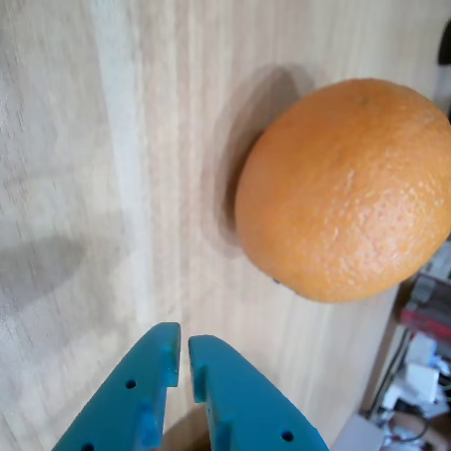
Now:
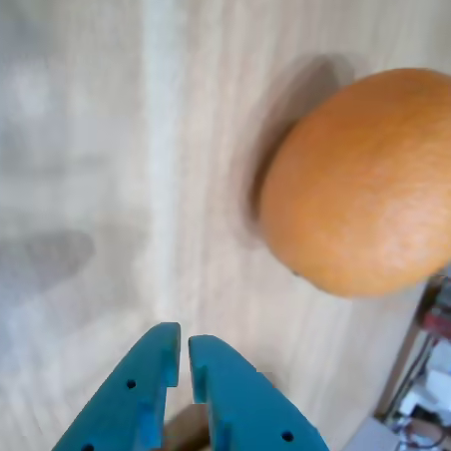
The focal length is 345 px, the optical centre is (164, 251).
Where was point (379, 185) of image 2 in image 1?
moved
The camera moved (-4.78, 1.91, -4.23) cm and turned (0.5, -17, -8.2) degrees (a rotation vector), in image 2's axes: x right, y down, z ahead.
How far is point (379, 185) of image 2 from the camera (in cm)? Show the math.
Match in image 1: it moved, so can't triangulate
Estimated depth ~ 12.0 cm
